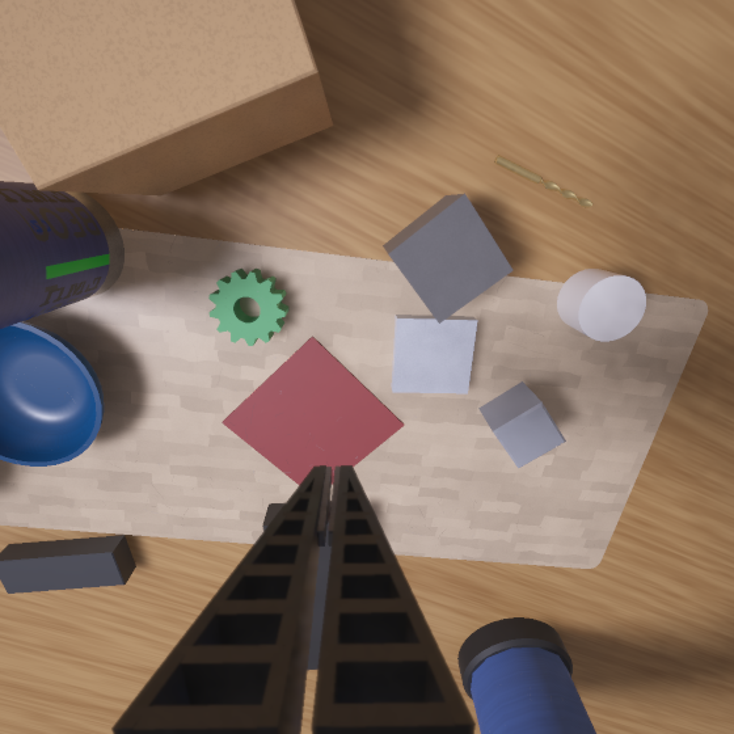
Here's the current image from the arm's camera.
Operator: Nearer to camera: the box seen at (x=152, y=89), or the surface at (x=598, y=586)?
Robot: the box seen at (x=152, y=89)
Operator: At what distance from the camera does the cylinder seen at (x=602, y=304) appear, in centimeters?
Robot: 21.7cm
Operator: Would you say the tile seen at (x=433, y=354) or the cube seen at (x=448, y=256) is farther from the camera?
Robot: the tile
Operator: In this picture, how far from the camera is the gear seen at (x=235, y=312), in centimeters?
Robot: 22.7cm
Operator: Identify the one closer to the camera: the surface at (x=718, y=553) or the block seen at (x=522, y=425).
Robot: the block seen at (x=522, y=425)
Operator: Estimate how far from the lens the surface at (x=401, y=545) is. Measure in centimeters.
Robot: 30.6cm
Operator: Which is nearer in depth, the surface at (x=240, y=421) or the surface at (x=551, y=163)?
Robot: the surface at (x=551, y=163)
